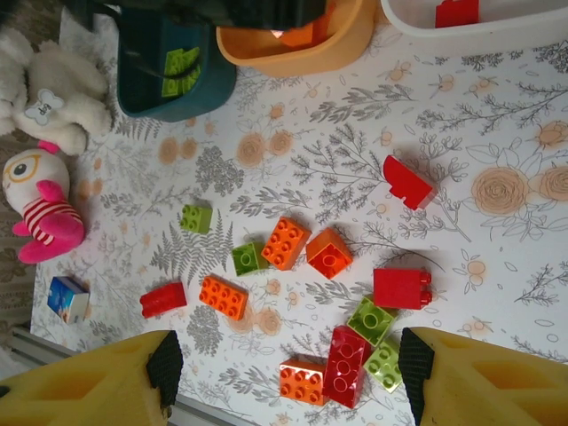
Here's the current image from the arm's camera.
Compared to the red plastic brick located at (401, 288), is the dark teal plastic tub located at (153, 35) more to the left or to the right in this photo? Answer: left
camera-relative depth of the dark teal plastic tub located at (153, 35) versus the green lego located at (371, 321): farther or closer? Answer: farther
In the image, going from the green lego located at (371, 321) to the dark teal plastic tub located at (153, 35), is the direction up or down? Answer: up
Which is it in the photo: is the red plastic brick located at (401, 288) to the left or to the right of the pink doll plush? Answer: right
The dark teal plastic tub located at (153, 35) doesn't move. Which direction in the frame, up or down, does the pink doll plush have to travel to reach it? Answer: up
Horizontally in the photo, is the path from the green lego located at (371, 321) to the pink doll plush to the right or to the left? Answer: left
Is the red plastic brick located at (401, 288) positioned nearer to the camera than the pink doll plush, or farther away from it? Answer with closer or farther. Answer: closer
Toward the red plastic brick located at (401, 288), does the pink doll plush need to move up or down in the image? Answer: down
